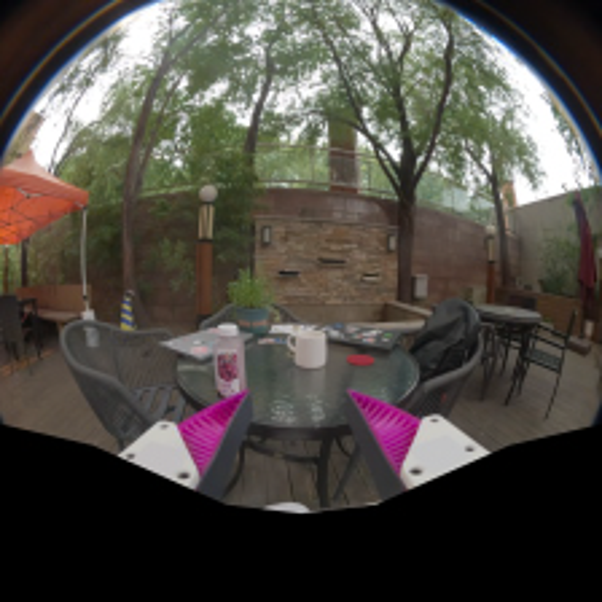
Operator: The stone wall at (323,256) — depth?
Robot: Roughly 3896 millimeters from the viewpoint.
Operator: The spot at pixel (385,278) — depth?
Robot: Roughly 4085 millimeters from the viewpoint.
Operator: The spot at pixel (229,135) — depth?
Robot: Roughly 2854 millimeters from the viewpoint.
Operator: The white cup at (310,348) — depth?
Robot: Roughly 641 millimeters from the viewpoint.
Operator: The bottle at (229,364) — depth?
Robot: Roughly 446 millimeters from the viewpoint.
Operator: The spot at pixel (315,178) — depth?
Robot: Roughly 3706 millimeters from the viewpoint.
